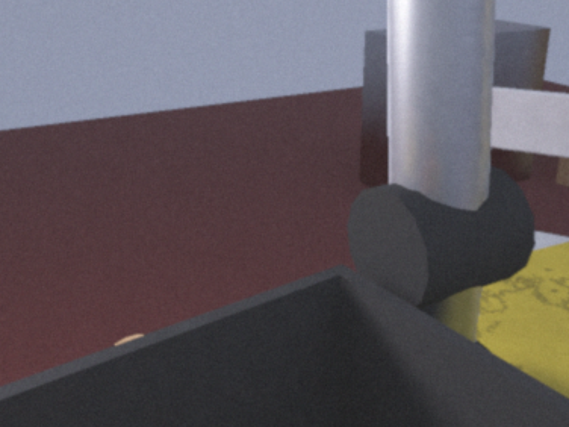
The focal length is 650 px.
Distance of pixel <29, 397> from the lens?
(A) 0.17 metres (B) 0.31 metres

B

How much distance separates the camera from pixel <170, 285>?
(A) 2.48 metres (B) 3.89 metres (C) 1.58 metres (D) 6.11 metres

A

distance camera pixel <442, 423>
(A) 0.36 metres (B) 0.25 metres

A

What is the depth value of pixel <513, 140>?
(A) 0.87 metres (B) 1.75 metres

B

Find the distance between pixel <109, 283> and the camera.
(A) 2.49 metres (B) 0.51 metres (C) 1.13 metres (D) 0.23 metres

A

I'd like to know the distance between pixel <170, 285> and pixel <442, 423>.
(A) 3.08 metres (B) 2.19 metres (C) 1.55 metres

B

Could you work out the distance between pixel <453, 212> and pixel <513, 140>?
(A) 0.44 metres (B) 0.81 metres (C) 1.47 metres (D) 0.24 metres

C

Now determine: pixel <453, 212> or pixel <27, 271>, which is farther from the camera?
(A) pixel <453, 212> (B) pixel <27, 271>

B

